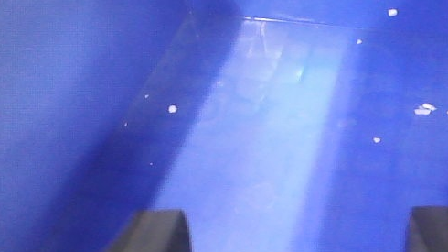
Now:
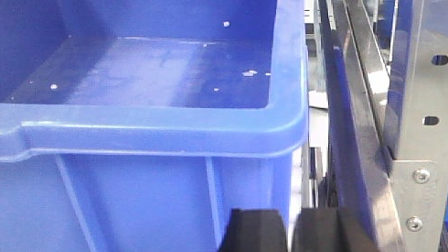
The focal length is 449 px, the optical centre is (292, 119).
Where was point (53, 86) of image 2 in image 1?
[172, 108]
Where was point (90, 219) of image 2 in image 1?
out of view
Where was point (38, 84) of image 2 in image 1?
[155, 102]
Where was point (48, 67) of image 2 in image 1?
[165, 68]
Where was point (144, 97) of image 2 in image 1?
[282, 141]
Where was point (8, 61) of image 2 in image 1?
[118, 80]
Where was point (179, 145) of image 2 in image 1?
out of view
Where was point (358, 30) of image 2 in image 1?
out of view
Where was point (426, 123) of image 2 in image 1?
out of view
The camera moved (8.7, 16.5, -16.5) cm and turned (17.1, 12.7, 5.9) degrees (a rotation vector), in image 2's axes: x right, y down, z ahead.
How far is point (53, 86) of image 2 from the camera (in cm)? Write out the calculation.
Same point in image 1: (172, 108)
Lens distortion: small
Corrected for the turn = (172, 108) rotated by (-17.1, -12.7, -5.9) degrees = (55, 271)
Shift in y = 271 - 86 = 185 px
Pixels from centre = 271 - 119 = 152 px
Depth = (focal length * move down - pixels from centre * move ahead) / shift = (449 * 16.5 - 152 * (-16.5)) / 185 = (7408.5 - (-2508)) / 185 = 9916.5 / 185 = 53.6 cm
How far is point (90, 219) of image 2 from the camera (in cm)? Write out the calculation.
Same point in image 1: out of view, so can't triangulate
Estimated depth ~ 22.7 cm
